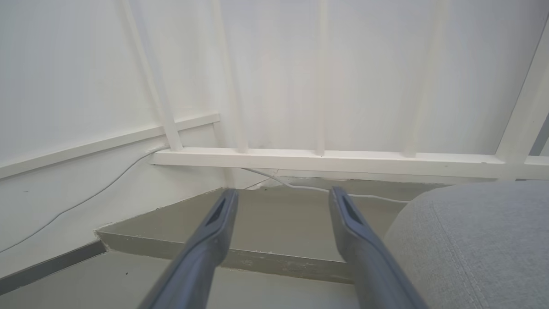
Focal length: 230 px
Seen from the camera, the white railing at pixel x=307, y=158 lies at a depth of 53.9 cm.
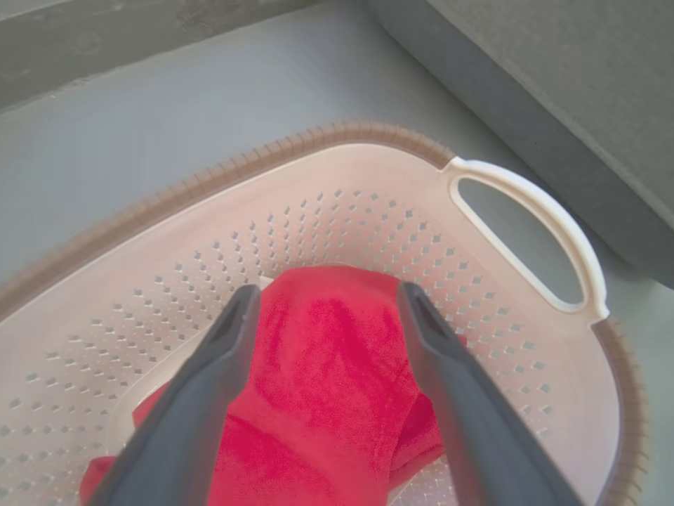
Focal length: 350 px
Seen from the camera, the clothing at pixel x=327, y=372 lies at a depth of 21.4 cm.
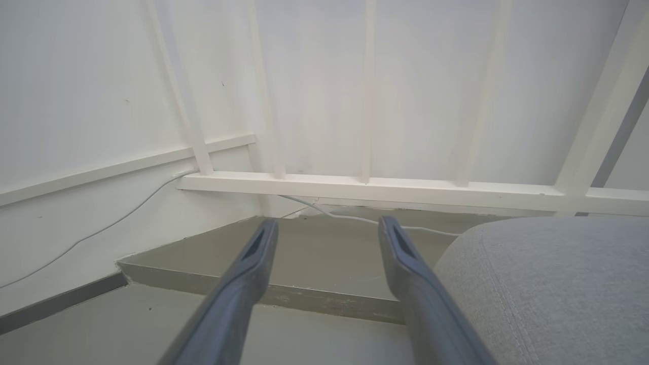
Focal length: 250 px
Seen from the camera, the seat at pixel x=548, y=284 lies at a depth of 19.7 cm.
